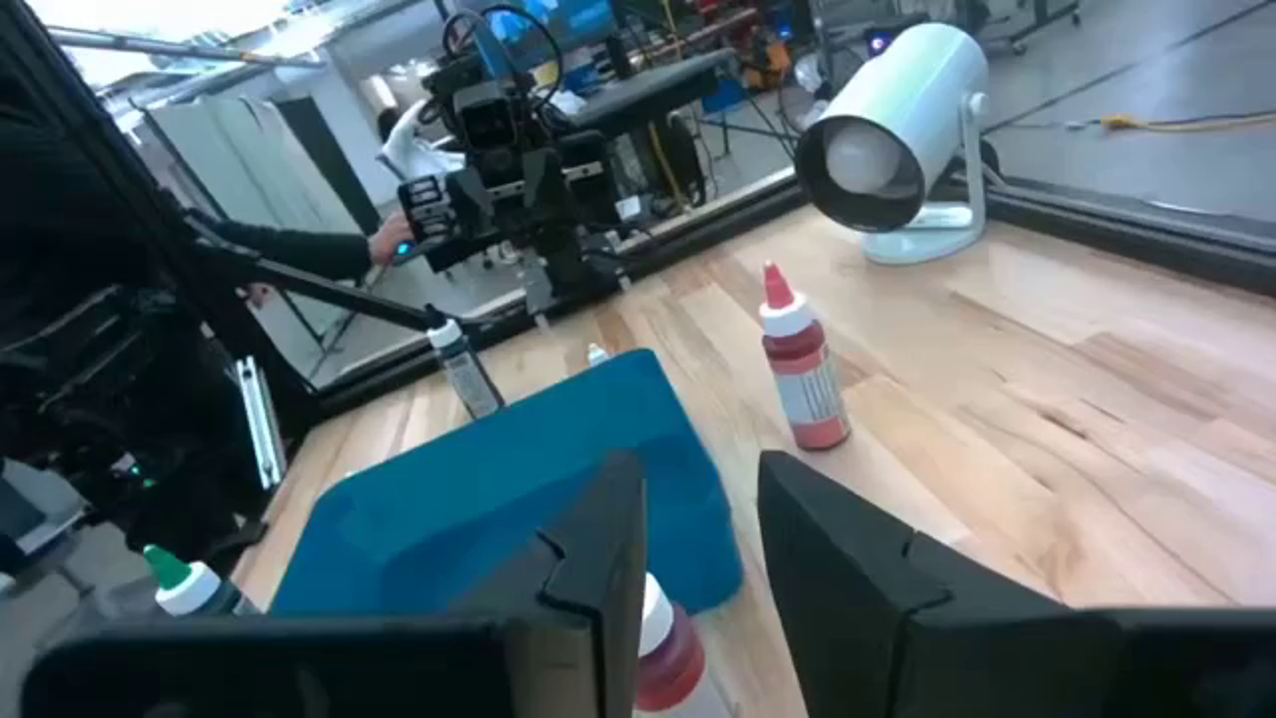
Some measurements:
Judging by the photo, is the blue bin at (419, 525) more to the left or more to the right than the big white cylinder at (898, 106)?
(A) right (B) left
Answer: B
To get the red-tipped bottle at (794, 346) to the blue bin at (419, 525), which way does it have to go in the frame: down or up?
(A) down (B) up
Answer: A
Horizontally in the photo, is the path from the blue bin at (419, 525) to the red-tipped bottle at (794, 346) to the right or to the left?
(A) right (B) left
Answer: A
In terms of width, is the red-tipped bottle at (794, 346) smaller than 20 mm?
(A) No (B) Yes
Answer: A
What vertical direction in the picture is the blue bin at (419, 525) from the big white cylinder at (898, 106), up or down?
(A) down (B) up
Answer: A
